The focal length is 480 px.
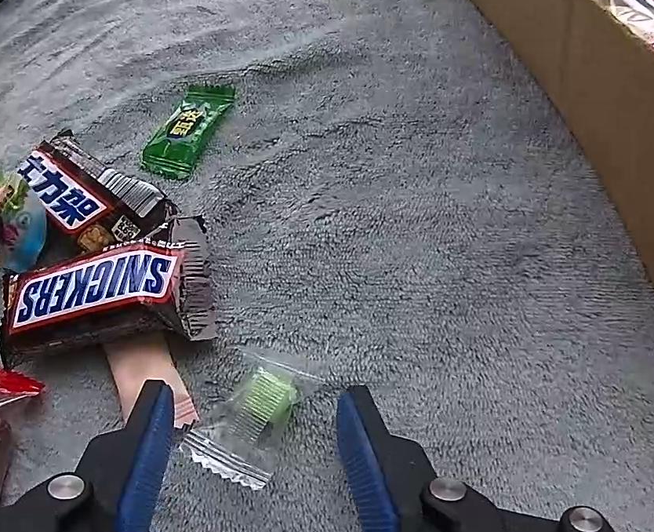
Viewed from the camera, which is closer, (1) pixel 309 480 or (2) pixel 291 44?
(1) pixel 309 480

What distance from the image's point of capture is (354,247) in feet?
0.507

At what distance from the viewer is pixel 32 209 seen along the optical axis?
0.154 metres

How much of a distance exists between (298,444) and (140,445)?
0.056 metres

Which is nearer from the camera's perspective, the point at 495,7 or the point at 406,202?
the point at 406,202

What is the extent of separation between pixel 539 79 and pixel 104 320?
0.188 meters

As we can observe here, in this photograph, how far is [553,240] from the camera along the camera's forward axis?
15.0cm

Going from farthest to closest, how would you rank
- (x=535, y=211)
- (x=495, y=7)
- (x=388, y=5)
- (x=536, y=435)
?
(x=388, y=5), (x=495, y=7), (x=535, y=211), (x=536, y=435)

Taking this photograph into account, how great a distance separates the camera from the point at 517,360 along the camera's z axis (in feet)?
0.435

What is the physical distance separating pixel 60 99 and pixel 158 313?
157mm

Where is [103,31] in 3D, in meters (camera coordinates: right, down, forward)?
(-0.126, -0.140, 0.239)

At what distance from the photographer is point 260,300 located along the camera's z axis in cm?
14.9

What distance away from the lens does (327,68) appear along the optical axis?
0.197 metres

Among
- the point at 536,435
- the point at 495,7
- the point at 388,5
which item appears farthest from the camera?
the point at 388,5

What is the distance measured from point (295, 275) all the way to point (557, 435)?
0.309ft

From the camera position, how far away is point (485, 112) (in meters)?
0.178

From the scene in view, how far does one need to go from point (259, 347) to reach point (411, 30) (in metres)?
0.162

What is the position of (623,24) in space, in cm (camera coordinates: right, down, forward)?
(8.9, -6.8, 10.8)

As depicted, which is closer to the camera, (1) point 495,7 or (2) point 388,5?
(1) point 495,7

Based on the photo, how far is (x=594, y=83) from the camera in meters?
0.137

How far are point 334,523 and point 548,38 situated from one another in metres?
0.178

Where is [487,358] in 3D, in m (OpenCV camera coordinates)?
(0.047, 0.026, 0.134)

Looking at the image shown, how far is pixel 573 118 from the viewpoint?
16.2cm
